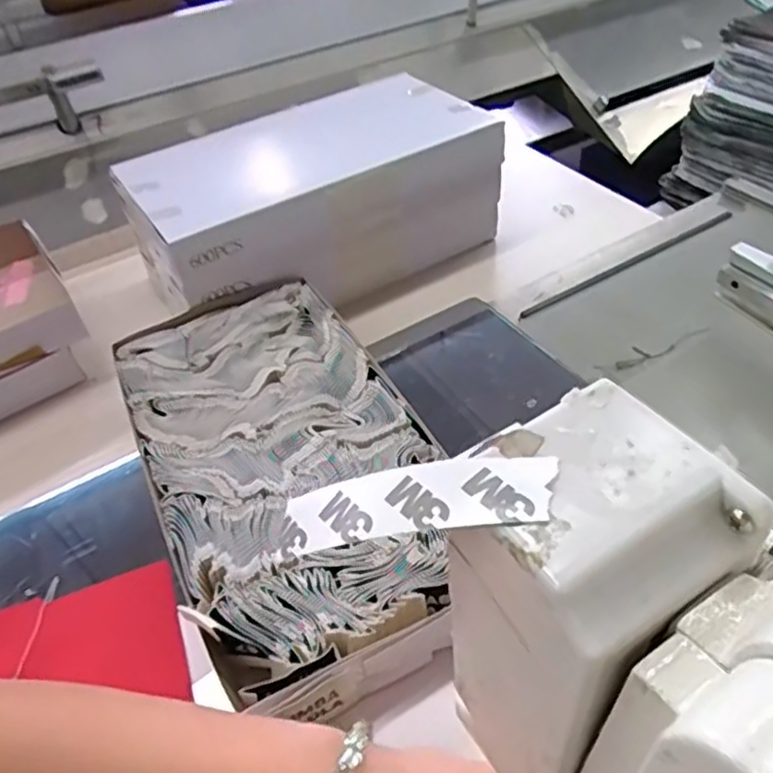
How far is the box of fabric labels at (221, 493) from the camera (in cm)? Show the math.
Opposite edges: (245, 289), (354, 707)
Real size ≈ 28.3 cm
Size in pixels = √((354 - 245)² + (707 - 289)²) = 432 px
Focal length ≈ 670 px
Depth = focal length · real size / size in pixels = 670 · 28.3 / 432 = 43.9 cm
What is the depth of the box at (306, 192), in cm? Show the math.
Opposite edges: (143, 258), (504, 142)
Real size ≈ 35.1 cm
Size in pixels = √((504 - 143)² + (258 - 142)²) = 379 px
Depth = focal length · real size / size in pixels = 670 · 35.1 / 379 = 62.1 cm
